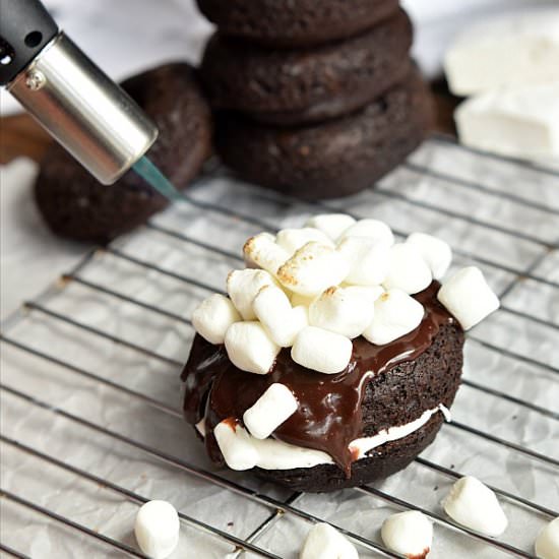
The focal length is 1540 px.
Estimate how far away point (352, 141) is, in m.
0.51
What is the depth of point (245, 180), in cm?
53.8
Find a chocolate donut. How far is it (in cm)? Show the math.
Location: (328, 145)
Endpoints: (229, 166), (430, 121)
Apparent size = √((430 − 229)² + (166 − 121)²) = 206 px
Physical size ≈ 6.9 cm
Depth = focal length × physical size / apparent size = 1540 × 6.9 / 206 = 51.6 cm
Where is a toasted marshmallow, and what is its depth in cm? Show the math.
Location: (345, 310)
Endpoints: (309, 318), (381, 292)
Apparent size = √((381 − 309)² + (318 − 292)²) = 77 px
Physical size ≈ 1.9 cm
Depth = focal length × physical size / apparent size = 1540 × 1.9 / 77 = 38.0 cm
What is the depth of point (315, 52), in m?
0.49
